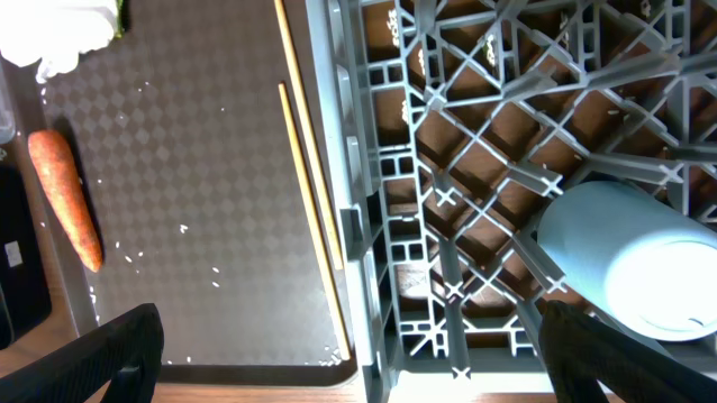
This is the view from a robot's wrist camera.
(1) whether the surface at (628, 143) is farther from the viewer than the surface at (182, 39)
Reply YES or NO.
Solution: NO
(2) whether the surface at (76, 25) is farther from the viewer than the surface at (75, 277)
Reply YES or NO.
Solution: NO
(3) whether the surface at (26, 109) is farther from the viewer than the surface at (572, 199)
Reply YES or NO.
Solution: YES
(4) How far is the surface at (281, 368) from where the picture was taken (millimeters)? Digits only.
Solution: 340
